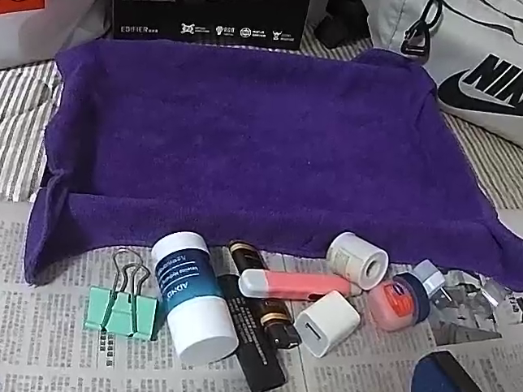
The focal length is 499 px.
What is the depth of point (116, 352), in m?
0.288
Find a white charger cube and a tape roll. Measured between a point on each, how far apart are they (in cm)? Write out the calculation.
White charger cube: at (326, 322), depth ≈ 28.4 cm
Tape roll: at (357, 258), depth ≈ 30.7 cm
Offset across the image ≈ 4.4 cm
Depth offset = 30.7 - 28.4 = 2.3 cm
Distance = sqrt(offset across the image^2 + depth offset^2) = sqrt(4.4^2 + 2.3^2) = 5.0 cm
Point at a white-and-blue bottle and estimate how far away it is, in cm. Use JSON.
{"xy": [188, 298], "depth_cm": 27.9}
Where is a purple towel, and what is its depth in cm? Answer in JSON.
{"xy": [254, 134], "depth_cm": 42.4}
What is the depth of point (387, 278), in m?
0.337
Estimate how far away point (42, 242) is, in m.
0.293
